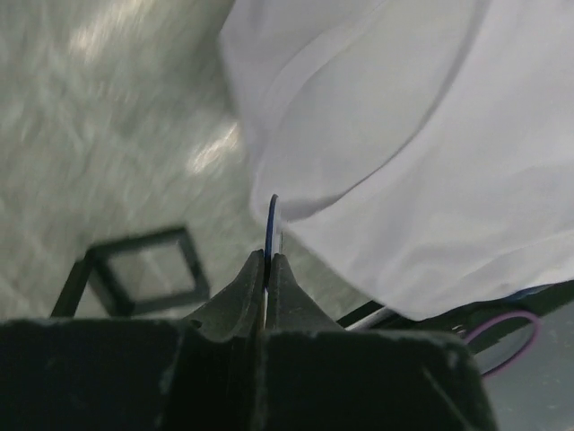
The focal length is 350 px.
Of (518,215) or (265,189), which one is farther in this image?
(518,215)

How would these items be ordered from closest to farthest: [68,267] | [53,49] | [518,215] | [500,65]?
1. [53,49]
2. [500,65]
3. [68,267]
4. [518,215]

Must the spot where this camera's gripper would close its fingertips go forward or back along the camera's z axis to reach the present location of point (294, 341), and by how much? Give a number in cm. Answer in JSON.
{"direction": "back", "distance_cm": 11.6}

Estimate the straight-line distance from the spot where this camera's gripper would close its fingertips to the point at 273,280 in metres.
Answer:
0.043

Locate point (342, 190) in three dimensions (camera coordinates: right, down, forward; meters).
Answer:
(0.040, -0.019, 0.252)

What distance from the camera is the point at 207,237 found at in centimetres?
25.7

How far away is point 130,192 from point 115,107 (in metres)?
0.055

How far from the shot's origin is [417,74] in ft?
0.698

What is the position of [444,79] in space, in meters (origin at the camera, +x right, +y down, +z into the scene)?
(0.099, -0.086, 0.217)

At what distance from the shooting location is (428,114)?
228 mm

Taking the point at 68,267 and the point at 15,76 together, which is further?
the point at 68,267

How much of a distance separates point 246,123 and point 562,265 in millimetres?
284

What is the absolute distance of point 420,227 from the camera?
271 millimetres

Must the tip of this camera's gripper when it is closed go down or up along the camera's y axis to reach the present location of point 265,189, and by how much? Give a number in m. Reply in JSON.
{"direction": "up", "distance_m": 0.037}

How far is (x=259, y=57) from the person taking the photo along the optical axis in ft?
0.595

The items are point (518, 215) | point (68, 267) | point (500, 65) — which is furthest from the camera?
point (518, 215)

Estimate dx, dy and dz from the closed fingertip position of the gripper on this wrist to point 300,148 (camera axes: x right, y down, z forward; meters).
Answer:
(0.015, -0.062, 0.078)

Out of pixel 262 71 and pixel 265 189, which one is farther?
pixel 265 189

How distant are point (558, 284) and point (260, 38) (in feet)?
1.222

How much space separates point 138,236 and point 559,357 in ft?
1.696

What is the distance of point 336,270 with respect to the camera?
0.288m

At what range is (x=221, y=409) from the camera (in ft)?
0.189

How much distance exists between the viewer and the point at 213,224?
252 mm

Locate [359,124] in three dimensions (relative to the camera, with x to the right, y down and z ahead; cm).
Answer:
(4.7, -6.0, 22.5)

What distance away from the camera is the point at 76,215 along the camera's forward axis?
23.0cm

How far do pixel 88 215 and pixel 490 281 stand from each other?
0.312 m

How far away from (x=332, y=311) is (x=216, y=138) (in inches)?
7.61
